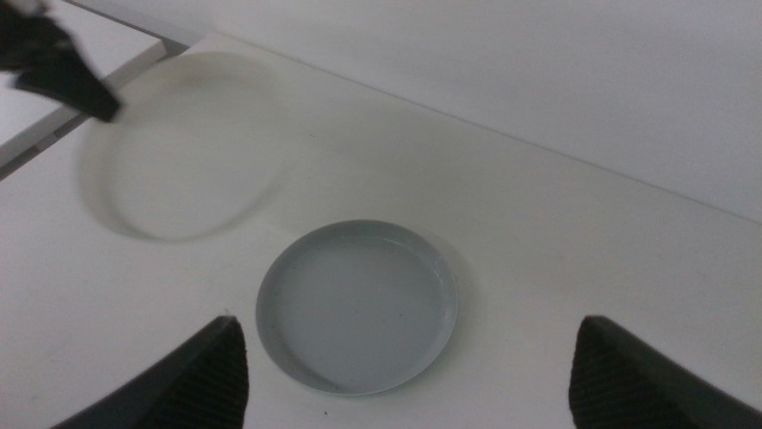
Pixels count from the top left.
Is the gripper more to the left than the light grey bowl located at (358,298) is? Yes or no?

no

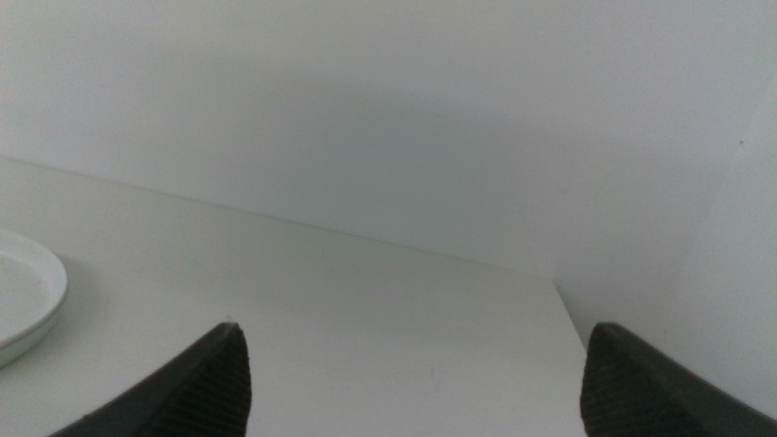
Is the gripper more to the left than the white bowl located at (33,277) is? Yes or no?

no

